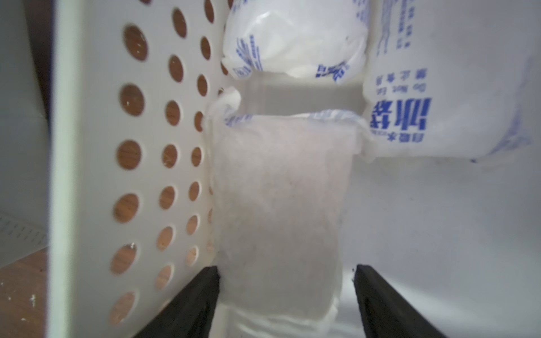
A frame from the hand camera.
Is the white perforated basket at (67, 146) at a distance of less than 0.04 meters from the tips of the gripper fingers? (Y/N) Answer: N
